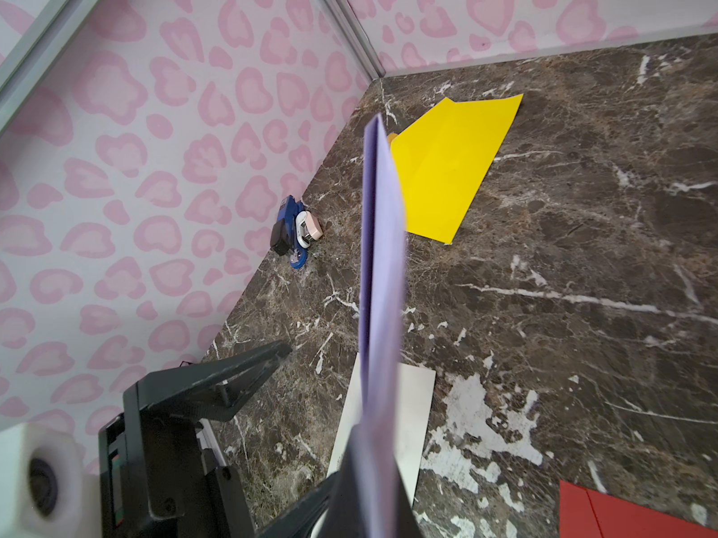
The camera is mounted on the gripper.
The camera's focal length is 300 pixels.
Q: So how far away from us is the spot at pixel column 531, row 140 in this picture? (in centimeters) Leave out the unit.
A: 37.5
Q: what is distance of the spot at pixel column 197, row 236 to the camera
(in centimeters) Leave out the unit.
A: 59.0
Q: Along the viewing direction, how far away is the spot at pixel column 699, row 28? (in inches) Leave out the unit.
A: 12.4
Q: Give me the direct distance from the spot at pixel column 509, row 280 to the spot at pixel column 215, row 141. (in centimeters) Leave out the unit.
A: 53.4
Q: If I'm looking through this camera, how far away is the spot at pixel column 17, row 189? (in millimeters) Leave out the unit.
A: 428
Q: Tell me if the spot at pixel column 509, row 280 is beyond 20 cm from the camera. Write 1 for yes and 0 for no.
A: 1
